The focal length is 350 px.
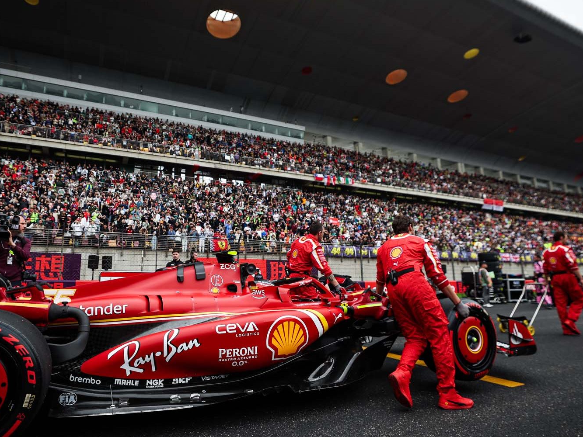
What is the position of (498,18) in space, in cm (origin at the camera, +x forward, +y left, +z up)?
(2108, -1129, 1114)

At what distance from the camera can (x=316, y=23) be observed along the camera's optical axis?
1969 cm

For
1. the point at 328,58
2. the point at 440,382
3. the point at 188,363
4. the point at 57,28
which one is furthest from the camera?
the point at 328,58

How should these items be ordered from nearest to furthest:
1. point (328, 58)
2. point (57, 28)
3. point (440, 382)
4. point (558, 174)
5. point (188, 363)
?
point (188, 363), point (440, 382), point (57, 28), point (328, 58), point (558, 174)

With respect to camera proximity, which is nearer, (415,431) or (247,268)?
(415,431)

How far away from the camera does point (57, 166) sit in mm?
17621

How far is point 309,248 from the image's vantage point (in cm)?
563

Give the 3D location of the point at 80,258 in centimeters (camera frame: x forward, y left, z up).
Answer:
(1152, 754, -143)

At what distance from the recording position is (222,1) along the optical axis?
57.2ft

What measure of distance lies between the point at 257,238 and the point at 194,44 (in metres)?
12.7

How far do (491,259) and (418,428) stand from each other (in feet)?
43.5

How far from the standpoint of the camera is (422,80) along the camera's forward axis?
25.6 meters

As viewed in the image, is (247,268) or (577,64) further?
(577,64)

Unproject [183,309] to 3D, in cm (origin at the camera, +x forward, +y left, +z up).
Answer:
(277, 90, -75)

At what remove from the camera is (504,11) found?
20.6 metres

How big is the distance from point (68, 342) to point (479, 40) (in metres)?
26.4

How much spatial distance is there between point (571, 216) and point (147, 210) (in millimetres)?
43375

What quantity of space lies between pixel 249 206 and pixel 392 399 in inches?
678

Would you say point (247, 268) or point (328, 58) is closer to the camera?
point (247, 268)

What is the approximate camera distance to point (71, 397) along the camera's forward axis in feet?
6.99

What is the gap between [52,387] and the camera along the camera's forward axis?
2.10m

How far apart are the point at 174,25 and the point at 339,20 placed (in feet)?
30.0

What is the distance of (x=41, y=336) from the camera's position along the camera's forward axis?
79.0 inches
